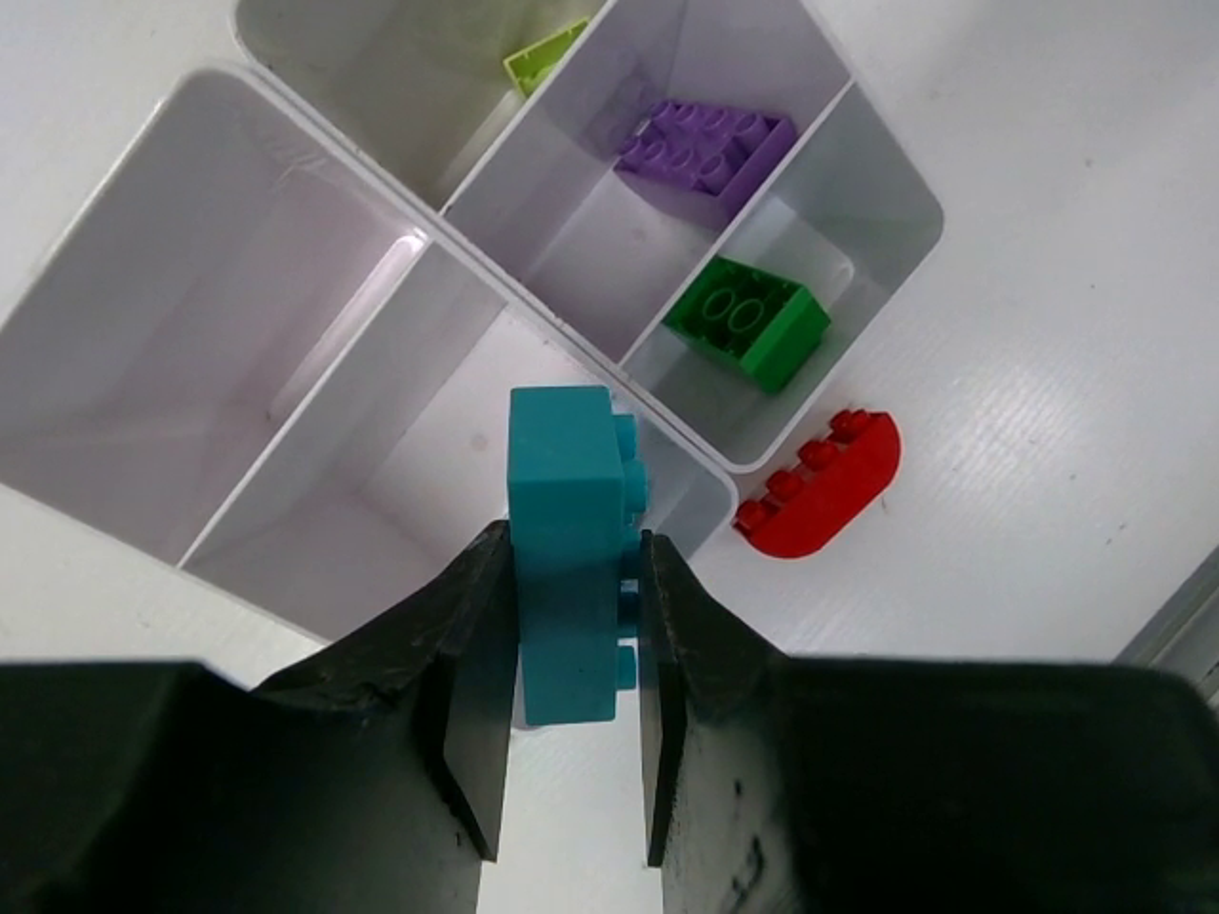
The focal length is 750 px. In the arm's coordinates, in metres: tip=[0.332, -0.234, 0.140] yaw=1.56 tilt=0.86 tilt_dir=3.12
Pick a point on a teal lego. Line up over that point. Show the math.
Teal lego: pixel (578, 476)
Spot straight below the gripper: (579, 547)
Offset right in the picture ≈ 0.000 m
Offset up in the picture ≈ 0.015 m
Picture right, in the arm's axes = (cos(yaw), sin(yaw)) = (cos(1.56), sin(1.56)) = (0.011, 1.000)
Picture up, in the arm's axes = (-sin(yaw), cos(yaw)) = (-1.000, 0.011)
Move = offset right × picture right + offset up × picture up = 0.000 × (0.011, 1.000) + 0.015 × (-1.000, 0.011) = (-0.015, 0.000) m
New position = tip + move = (0.332, -0.234) + (-0.015, 0.000) = (0.317, -0.234) m
Length of the move = √((-0.015)² + 0.000²) = 0.015 m
Lined up to begin with (within 0.02 m)? 0.015 < 0.02, so yes
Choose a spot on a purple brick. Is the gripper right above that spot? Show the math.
Purple brick: pixel (696, 160)
Spot straight below the gripper: (579, 547)
Offset right in the picture ≈ 0.032 m
Offset up in the picture ≈ 0.107 m
Picture right, in the arm's axes = (cos(yaw), sin(yaw)) = (cos(1.56), sin(1.56)) = (0.011, 1.000)
Picture up, in the arm's axes = (-sin(yaw), cos(yaw)) = (-1.000, 0.011)
Move = offset right × picture right + offset up × picture up = 0.032 × (0.011, 1.000) + 0.107 × (-1.000, 0.011) = (-0.107, 0.033) m
New position = tip + move = (0.332, -0.234) + (-0.107, 0.033) = (0.225, -0.201) m
Length of the move = √((-0.107)² + 0.033²) = 0.112 m
Lined up (within 0.02 m)? 0.112 ≥ 0.02, so no
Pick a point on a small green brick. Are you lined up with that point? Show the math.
Small green brick: pixel (743, 315)
Spot straight below the gripper: (579, 547)
Offset right in the picture ≈ 0.050 m
Offset up in the picture ≈ 0.064 m
Picture right, in the arm's axes = (cos(yaw), sin(yaw)) = (cos(1.56), sin(1.56)) = (0.011, 1.000)
Picture up, in the arm's axes = (-sin(yaw), cos(yaw)) = (-1.000, 0.011)
Move = offset right × picture right + offset up × picture up = 0.050 × (0.011, 1.000) + 0.064 × (-1.000, 0.011) = (-0.063, 0.051) m
New position = tip + move = (0.332, -0.234) + (-0.063, 0.051) = (0.269, -0.183) m
Length of the move = √((-0.063)² + 0.051²) = 0.081 m
Lined up (within 0.02 m)? 0.081 ≥ 0.02, so no
